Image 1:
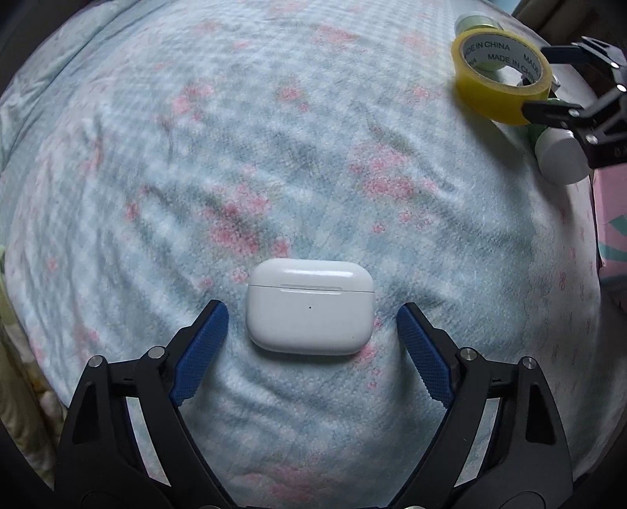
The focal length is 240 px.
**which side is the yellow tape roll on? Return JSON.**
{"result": "right"}

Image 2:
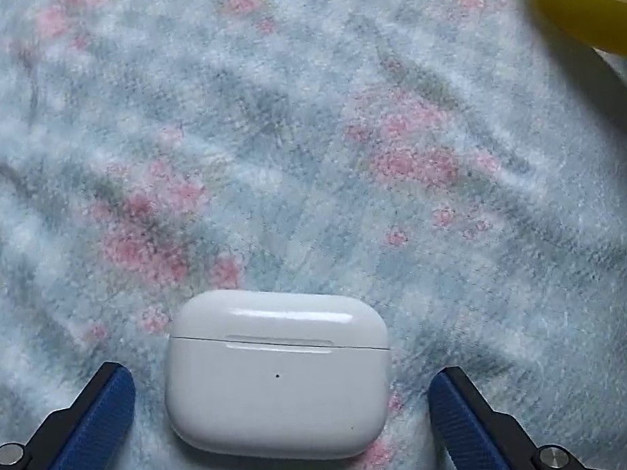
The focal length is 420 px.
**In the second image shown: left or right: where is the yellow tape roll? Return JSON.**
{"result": "right"}

